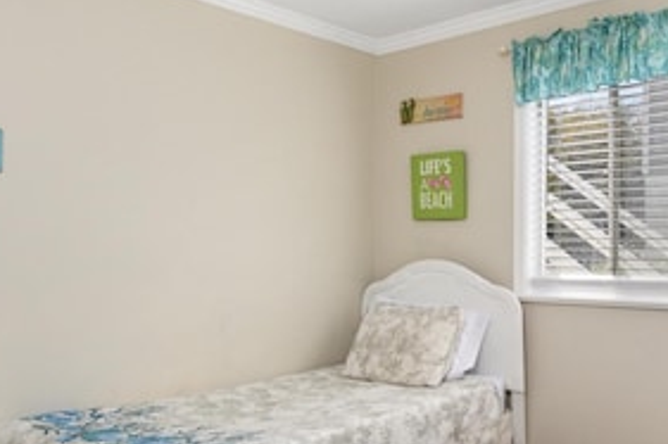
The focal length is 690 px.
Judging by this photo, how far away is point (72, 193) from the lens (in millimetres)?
2984

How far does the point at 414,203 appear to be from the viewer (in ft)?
12.8

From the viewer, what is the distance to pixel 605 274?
3148 mm

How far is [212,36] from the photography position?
347 centimetres

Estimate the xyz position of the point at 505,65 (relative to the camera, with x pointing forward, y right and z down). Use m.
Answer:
(3.50, 0.89, -0.80)

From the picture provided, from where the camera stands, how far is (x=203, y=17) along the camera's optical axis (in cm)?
344

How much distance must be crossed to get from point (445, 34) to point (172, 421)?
8.00 ft

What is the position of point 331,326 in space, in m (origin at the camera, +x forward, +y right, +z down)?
(3.92, 0.01, 0.60)

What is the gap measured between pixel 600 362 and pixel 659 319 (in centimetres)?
36

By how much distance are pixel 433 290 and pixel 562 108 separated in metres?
1.16

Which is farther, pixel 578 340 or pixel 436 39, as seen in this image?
pixel 436 39

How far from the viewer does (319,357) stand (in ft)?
12.7

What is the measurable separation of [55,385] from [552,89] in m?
2.54

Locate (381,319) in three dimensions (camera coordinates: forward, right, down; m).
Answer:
(3.57, 0.27, 0.52)

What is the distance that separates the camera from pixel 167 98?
10.8ft

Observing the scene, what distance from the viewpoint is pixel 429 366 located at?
126 inches

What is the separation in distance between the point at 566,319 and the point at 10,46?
2616mm

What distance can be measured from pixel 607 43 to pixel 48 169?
96.1 inches

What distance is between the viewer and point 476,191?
11.8 feet

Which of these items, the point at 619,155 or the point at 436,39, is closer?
the point at 619,155
